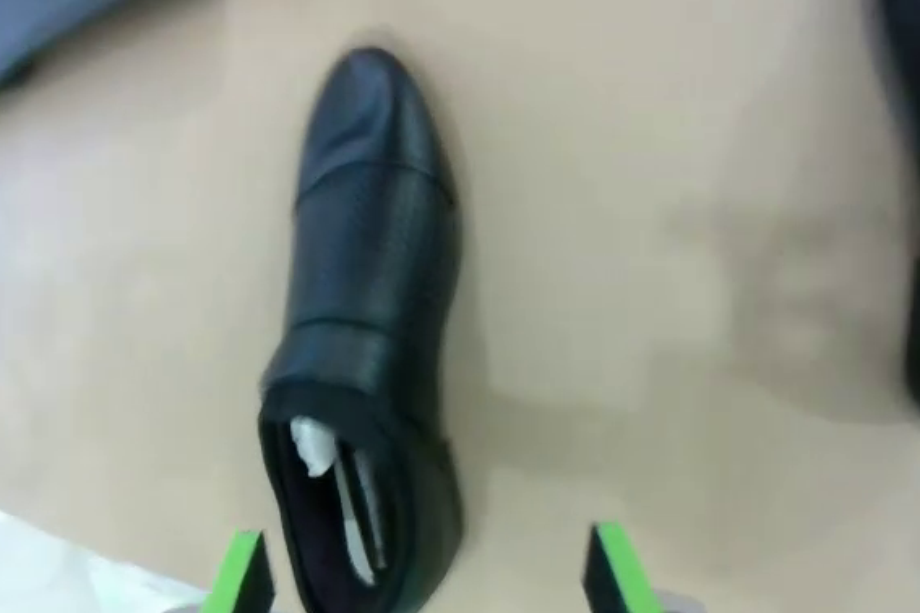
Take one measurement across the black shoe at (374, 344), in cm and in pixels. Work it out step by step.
Actual size ≈ 6.9 cm
Endpoints: (280, 345), (440, 344)
Apparent size = √((440 − 280)² + (345 − 344)²) = 160 px
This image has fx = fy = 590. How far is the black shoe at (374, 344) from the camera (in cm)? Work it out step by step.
Depth = focal length × actual size ÷ apparent size = 590 × 6.9 ÷ 160 = 25.4 cm
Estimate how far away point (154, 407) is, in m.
0.384
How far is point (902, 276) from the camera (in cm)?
20.6
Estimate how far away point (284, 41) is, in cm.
29.5
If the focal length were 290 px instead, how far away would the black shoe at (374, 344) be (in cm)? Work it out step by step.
Depth = focal length × actual size ÷ apparent size = 290 × 6.9 ÷ 160 = 12.5 cm
